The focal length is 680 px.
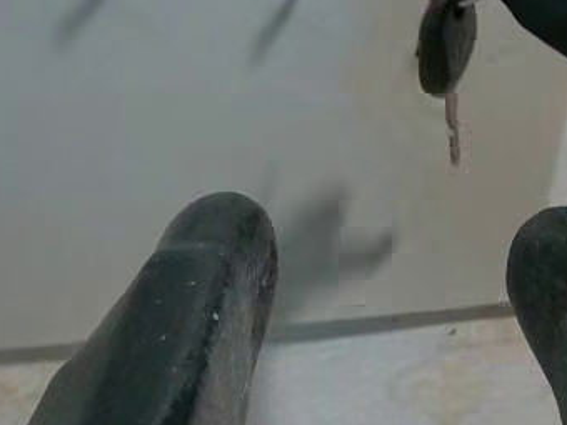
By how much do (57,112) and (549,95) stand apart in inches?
7.45

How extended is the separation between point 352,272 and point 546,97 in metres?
0.11

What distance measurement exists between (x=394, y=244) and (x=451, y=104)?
0.202 ft

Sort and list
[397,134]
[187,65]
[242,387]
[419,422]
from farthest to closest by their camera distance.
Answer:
[419,422]
[397,134]
[187,65]
[242,387]

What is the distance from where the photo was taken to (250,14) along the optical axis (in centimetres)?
22.4

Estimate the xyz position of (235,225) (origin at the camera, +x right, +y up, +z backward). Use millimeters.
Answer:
(-6, -2, -89)

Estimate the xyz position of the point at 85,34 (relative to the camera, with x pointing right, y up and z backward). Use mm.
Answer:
(-60, 55, -211)

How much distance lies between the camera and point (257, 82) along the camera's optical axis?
23.3 cm

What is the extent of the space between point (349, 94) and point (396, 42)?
0.083 feet

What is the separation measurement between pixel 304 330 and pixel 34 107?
13.5 centimetres

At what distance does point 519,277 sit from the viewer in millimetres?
99

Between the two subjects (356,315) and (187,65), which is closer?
(187,65)

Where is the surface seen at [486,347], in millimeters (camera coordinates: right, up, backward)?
(96, -64, -319)

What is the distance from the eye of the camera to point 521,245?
99mm

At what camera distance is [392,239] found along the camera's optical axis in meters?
0.28

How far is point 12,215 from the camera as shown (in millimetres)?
226

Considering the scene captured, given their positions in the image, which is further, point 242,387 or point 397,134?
point 397,134

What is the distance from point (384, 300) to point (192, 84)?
0.408 feet

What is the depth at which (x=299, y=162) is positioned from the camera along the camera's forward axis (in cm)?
24.9

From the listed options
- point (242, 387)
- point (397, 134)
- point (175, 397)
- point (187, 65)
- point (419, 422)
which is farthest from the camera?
point (419, 422)

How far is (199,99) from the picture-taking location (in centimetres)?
22.9

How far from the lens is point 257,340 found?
0.10 m

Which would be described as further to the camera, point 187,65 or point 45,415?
point 187,65
